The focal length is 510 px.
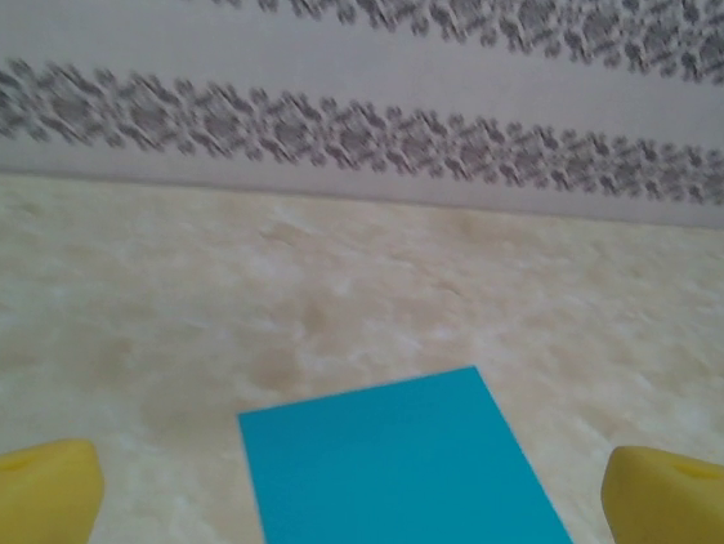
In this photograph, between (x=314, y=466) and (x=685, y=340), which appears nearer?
(x=314, y=466)

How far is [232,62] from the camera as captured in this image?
0.402 meters

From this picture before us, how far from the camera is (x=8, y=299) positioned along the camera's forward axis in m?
0.349

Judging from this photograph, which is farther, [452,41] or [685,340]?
[685,340]

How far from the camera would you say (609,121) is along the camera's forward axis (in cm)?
49.6

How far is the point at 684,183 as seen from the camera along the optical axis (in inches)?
22.41

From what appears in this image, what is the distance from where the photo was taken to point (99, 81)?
0.395 m

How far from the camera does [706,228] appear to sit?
622 millimetres

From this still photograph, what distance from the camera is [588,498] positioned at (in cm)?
34.7

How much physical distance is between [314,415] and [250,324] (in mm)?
88

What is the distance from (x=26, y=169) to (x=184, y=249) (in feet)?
0.535

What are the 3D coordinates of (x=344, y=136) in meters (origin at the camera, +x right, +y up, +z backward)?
(-0.016, 0.123, -0.463)

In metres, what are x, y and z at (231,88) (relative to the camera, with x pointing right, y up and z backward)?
(-0.108, 0.151, -0.417)

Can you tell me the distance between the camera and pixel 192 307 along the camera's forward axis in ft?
1.247

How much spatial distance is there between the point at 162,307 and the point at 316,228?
157 mm

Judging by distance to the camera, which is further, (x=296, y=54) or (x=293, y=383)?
(x=296, y=54)

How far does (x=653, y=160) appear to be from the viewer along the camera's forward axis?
1.765ft

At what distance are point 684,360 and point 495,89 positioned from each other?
11.70 inches

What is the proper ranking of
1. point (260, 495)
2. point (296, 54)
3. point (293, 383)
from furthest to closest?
point (296, 54) > point (293, 383) > point (260, 495)

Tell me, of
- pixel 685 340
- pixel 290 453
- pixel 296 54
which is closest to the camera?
pixel 290 453

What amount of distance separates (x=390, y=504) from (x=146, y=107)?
35.8 centimetres

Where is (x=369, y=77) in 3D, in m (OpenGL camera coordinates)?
(0.006, 0.162, -0.428)

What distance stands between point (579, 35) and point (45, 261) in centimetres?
46.7
